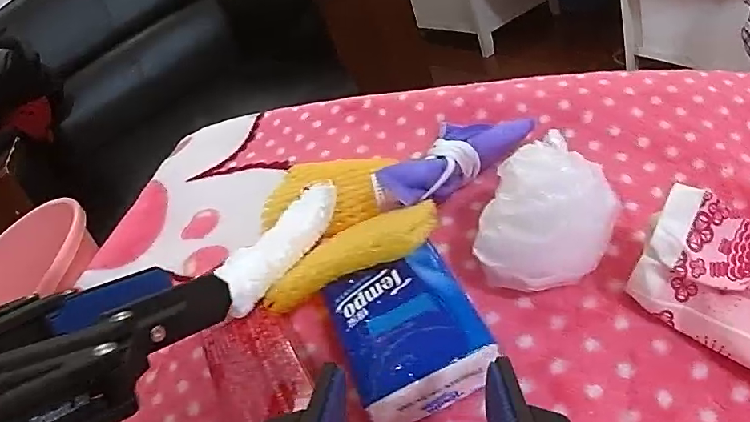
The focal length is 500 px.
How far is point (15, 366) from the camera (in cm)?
9.8
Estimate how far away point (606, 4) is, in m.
1.643
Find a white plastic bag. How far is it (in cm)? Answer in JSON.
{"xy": [546, 216], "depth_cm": 18.6}
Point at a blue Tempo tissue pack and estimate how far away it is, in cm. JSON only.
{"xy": [404, 336], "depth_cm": 18.1}
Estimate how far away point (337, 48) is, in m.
0.779
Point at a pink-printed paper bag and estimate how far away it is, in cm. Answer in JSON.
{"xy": [742, 288], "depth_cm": 15.4}
